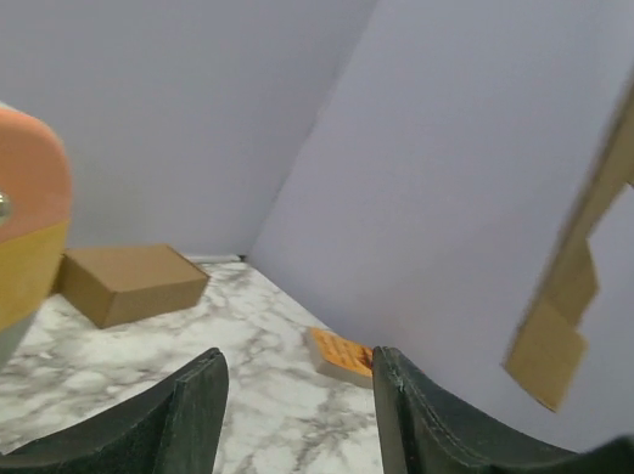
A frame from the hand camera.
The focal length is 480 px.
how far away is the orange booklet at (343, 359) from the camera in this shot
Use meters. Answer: About 0.768 meters.
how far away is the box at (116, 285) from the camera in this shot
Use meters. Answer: About 0.550 meters.
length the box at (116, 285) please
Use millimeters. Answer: About 193 millimeters.
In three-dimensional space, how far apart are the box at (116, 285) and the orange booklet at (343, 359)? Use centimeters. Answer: About 36.7 centimeters.
